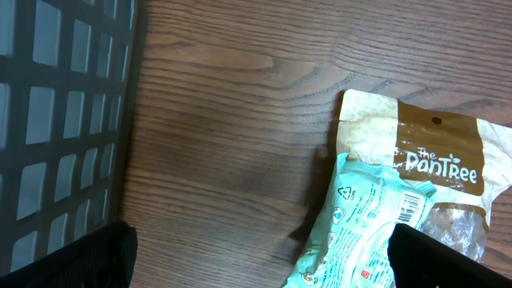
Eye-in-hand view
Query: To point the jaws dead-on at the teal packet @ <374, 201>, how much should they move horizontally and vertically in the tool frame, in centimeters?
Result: right: 8.2, down: 4.2
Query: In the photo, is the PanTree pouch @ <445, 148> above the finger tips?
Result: yes
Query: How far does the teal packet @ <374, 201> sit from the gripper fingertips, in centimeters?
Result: 11.8
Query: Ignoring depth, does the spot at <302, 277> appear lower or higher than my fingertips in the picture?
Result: lower
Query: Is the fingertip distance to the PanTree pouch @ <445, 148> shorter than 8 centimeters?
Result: no
